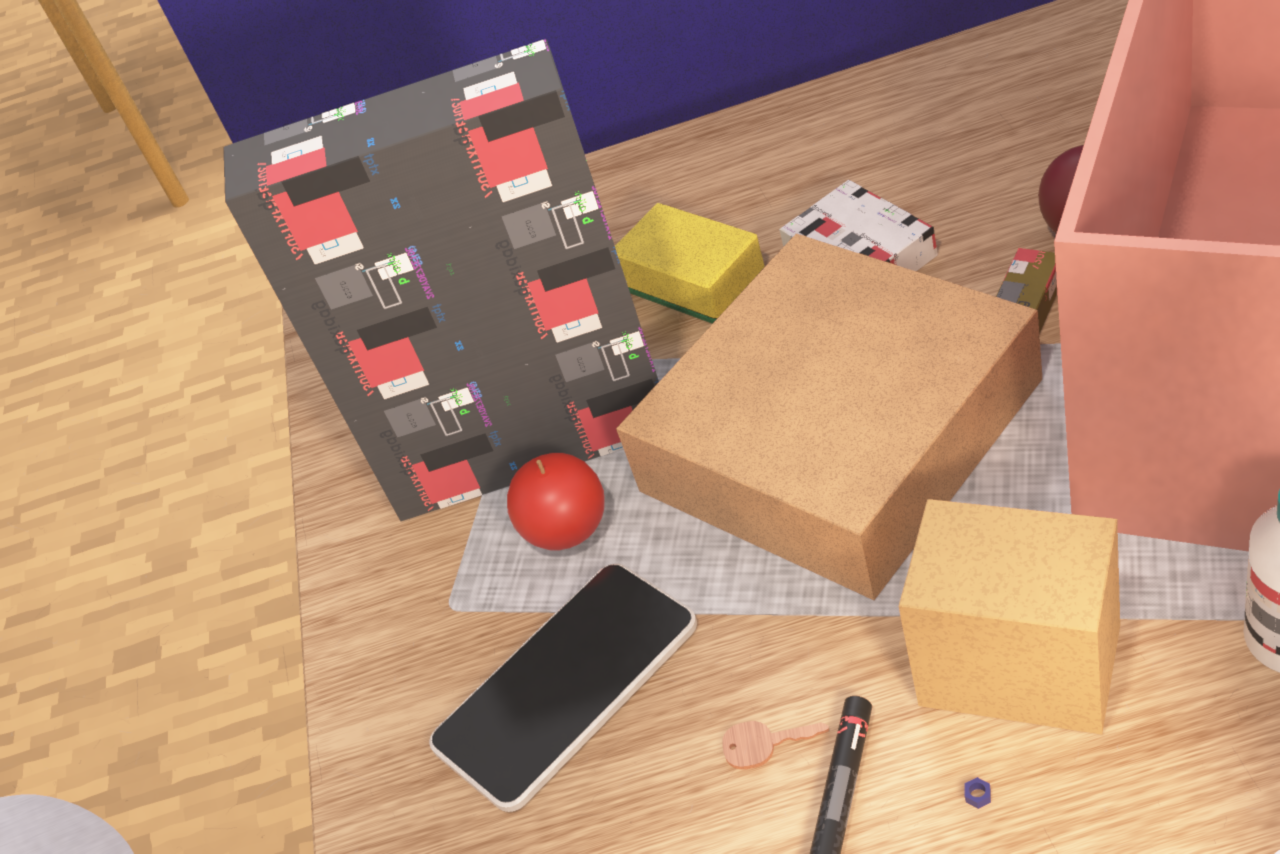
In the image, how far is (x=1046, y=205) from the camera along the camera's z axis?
1037 mm

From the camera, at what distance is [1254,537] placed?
775 millimetres

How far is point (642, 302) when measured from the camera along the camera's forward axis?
113.0 centimetres

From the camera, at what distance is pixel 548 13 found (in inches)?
49.82

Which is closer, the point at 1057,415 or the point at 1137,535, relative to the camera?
the point at 1137,535

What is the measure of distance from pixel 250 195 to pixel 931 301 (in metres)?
0.414

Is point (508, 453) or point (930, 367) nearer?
point (930, 367)

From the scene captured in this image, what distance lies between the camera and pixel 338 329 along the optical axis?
916 mm

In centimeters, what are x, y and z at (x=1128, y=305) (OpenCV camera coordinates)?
(23.9, -5.9, 76.4)

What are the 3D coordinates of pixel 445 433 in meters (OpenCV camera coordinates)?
(-0.123, 0.004, 0.990)

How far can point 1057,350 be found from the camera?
3.286ft

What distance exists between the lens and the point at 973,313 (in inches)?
37.56

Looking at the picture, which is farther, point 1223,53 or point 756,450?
point 1223,53

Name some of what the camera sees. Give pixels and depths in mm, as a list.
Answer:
- box (834, 409): 928 mm
- nut (974, 786): 808 mm

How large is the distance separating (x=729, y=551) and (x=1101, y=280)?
11.72 inches

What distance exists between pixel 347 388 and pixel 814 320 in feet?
0.961

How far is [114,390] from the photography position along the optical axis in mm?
2189

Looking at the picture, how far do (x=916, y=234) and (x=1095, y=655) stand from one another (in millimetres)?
393
